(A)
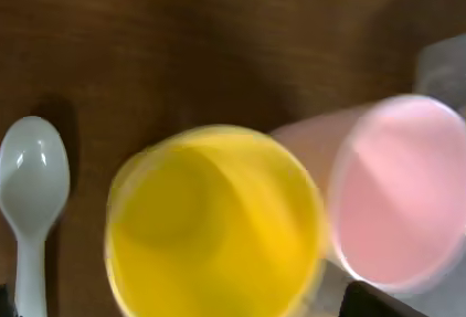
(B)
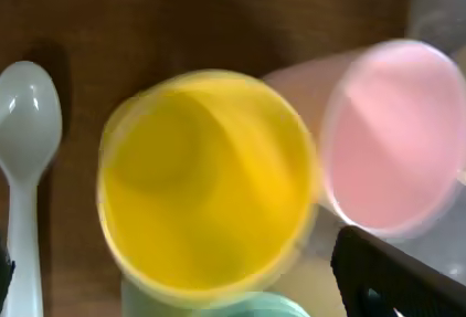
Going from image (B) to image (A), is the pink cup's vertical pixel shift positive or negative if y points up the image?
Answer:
negative
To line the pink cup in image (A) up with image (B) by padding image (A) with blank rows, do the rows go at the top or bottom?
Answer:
bottom
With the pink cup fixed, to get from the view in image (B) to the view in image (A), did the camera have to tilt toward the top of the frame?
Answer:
yes
